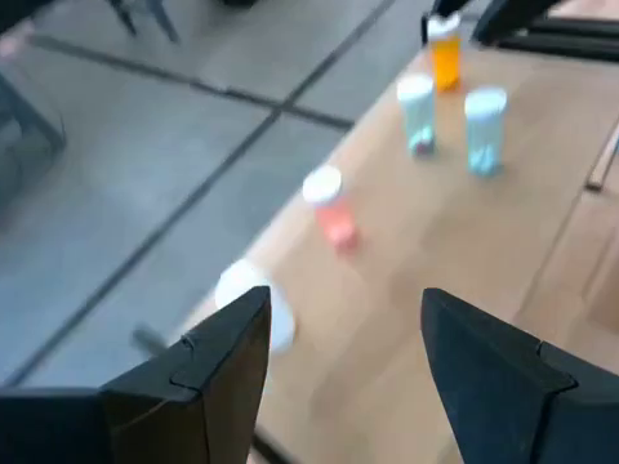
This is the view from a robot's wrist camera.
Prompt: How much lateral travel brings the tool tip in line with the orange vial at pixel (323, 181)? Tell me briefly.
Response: Just about 6 mm left.

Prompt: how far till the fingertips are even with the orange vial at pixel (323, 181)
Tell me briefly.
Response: Estimated 177 mm.

